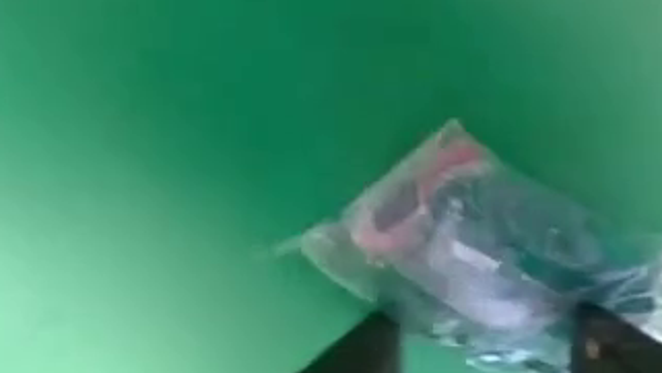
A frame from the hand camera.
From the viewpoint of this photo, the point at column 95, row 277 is 10.3 centimeters away.
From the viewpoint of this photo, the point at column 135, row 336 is 10.8 centimeters away.
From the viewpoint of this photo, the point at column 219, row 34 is 8.7 centimeters away.
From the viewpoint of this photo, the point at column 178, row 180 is 9.6 centimeters away.
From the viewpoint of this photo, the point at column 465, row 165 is 9.6 centimeters away.
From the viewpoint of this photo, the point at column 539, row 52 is 9.0 centimeters away.
